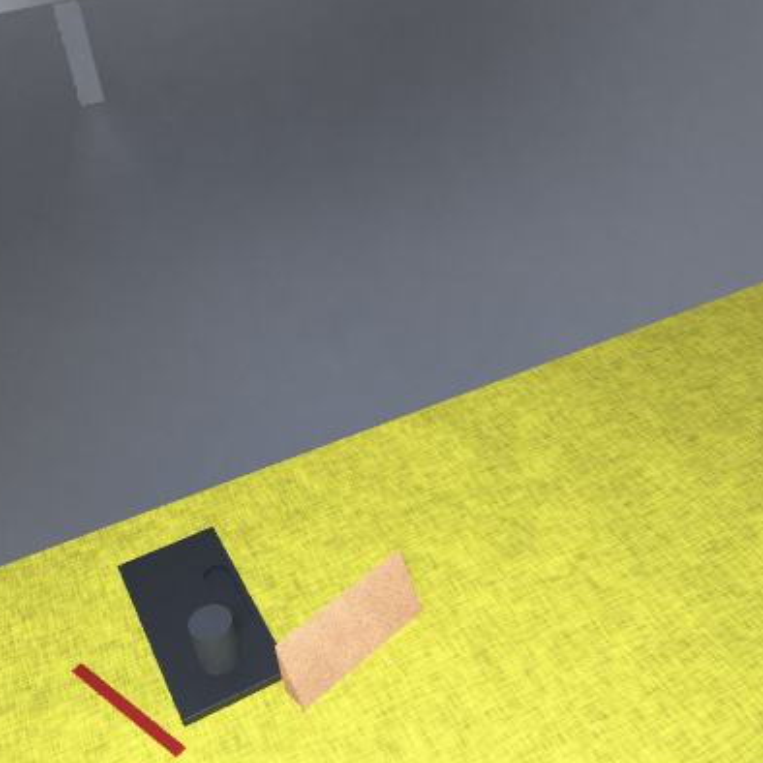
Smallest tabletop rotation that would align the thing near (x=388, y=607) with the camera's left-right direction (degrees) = 44
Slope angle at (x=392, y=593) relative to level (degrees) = 68
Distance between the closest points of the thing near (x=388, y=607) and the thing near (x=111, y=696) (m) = 0.10
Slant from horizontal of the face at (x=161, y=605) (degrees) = 0
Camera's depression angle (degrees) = 39
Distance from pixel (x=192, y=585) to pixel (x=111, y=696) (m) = 0.13
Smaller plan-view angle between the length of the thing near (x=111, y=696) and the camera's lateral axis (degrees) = 39
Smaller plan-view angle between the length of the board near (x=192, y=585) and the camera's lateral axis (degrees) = 62
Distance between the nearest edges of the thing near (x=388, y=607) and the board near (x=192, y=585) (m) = 0.01
